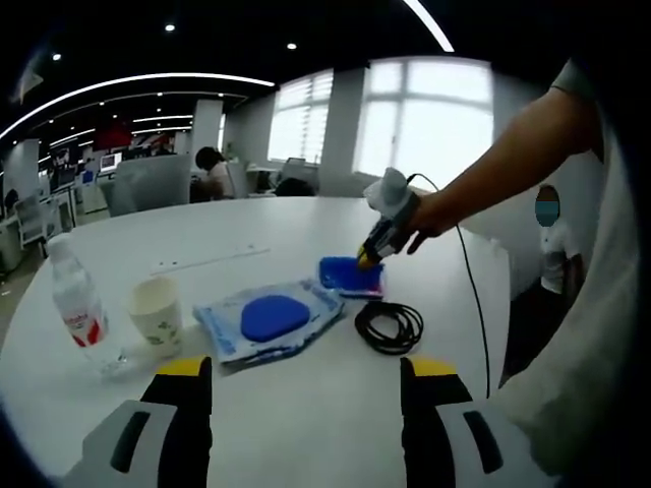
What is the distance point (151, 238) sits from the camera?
50.0 cm

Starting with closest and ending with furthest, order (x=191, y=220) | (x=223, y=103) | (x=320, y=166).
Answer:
(x=191, y=220) < (x=320, y=166) < (x=223, y=103)

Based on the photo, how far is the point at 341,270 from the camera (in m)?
0.426

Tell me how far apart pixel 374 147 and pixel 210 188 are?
81.07 inches

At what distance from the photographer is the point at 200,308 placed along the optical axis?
0.888 ft

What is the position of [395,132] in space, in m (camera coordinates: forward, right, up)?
(2.210, 0.937, 1.507)

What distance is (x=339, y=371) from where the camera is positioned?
24.3 centimetres

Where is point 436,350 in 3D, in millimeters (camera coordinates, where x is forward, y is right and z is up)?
(284, 189, -151)

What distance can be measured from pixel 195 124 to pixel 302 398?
609.7 cm

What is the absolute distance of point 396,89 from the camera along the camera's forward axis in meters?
1.995

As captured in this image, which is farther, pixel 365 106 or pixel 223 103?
pixel 223 103

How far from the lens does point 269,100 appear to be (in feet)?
13.020

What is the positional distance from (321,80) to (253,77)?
1.734 meters

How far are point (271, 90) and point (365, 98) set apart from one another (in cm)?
284.0

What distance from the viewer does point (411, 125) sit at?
79.57 inches

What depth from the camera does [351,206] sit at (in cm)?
107.1

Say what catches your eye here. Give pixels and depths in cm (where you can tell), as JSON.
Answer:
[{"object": "coiled black cable", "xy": [389, 326]}, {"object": "water bottle", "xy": [76, 306]}, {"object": "paper cup", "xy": [155, 311], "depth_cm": 17.8}]

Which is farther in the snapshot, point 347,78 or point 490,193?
point 347,78
